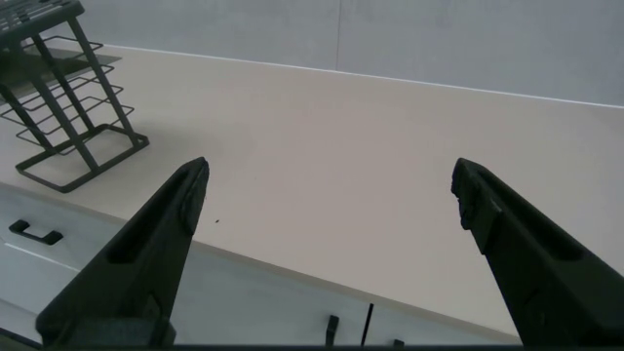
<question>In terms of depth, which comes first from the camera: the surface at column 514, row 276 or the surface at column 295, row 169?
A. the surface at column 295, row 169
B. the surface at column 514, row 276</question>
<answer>B.</answer>
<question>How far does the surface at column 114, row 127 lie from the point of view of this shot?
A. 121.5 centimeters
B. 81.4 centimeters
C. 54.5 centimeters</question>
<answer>C.</answer>
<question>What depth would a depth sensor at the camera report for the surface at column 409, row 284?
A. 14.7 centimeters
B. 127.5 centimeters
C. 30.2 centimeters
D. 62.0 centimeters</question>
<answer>C.</answer>
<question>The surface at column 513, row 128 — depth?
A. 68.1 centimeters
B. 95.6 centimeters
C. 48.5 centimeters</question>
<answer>C.</answer>
